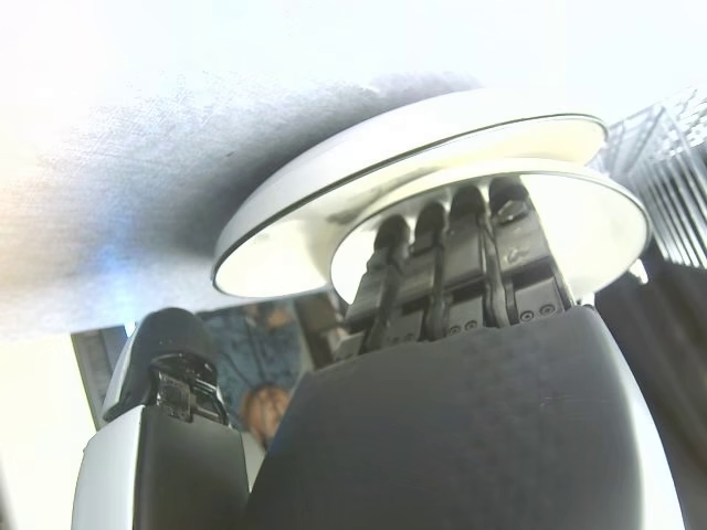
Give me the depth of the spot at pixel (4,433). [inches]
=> 13.5 in
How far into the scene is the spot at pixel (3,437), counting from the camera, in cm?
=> 34.2 cm
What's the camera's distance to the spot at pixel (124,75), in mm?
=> 78 mm
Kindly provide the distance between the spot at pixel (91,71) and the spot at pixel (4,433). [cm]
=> 44.9 cm
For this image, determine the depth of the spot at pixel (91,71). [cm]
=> 7.4 cm
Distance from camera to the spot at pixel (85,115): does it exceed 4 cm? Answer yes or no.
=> yes
